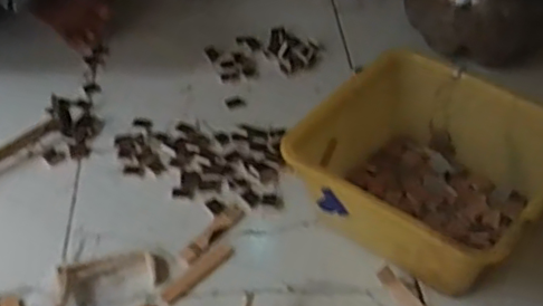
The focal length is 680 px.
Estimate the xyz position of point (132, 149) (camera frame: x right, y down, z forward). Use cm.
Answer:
(-18.5, -0.5, 90.5)

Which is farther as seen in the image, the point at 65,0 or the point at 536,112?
the point at 65,0

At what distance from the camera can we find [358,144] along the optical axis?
33.94 inches

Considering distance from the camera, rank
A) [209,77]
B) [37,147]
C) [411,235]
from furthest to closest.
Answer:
[209,77] → [37,147] → [411,235]

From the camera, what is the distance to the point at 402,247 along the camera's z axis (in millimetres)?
710

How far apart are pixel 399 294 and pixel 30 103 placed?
605mm

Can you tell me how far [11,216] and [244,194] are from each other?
0.937 ft

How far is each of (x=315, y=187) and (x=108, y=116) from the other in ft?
1.173

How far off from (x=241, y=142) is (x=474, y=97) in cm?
30.4

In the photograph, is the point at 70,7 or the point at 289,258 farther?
the point at 70,7

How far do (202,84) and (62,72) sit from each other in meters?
0.218

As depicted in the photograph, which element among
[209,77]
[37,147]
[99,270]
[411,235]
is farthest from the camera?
[209,77]

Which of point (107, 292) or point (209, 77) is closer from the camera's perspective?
point (107, 292)

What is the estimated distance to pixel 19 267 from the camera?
799mm

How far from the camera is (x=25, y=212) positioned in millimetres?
842

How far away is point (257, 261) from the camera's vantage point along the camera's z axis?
30.57 inches

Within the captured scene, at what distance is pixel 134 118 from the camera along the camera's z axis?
3.110 feet

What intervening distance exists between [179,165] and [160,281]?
0.581ft

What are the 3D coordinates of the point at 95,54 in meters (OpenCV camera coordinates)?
(-0.271, -0.152, 1.050)

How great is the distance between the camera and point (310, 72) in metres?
1.019

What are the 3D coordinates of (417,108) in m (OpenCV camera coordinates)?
(0.188, -0.057, 0.874)

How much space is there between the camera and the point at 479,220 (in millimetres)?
794

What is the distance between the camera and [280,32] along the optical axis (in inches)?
41.93
